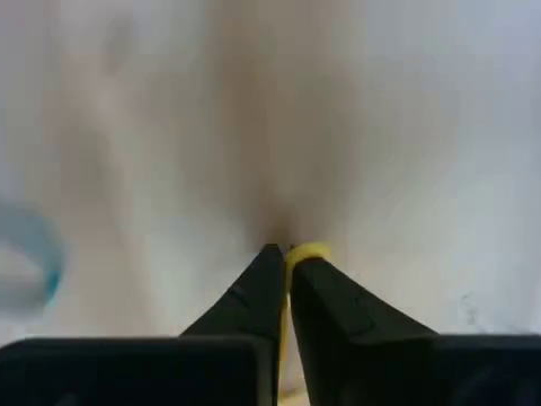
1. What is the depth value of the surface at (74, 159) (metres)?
Roughly 0.092 m.
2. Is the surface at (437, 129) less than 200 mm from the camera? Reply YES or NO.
YES.
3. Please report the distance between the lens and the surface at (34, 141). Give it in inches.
Roughly 3.5 in.
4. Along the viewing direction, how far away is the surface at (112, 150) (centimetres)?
Roughly 9.2 cm.
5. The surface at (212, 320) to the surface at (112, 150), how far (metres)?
Roughly 0.053 m.
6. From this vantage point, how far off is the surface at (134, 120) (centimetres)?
Roughly 8.8 cm.
